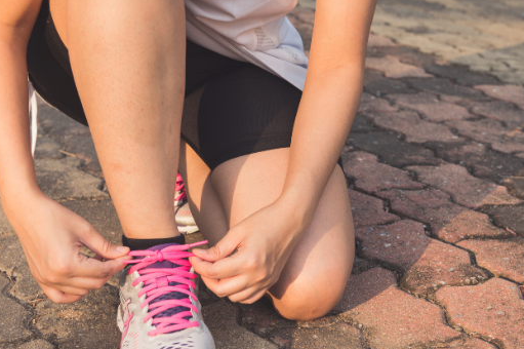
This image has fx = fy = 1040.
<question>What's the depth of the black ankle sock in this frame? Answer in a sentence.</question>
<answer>The scene depth at the black ankle sock is 41.2 inches.</answer>
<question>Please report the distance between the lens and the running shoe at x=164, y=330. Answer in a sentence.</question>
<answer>The photo places the running shoe at x=164, y=330 at a depth of 40.1 inches.</answer>
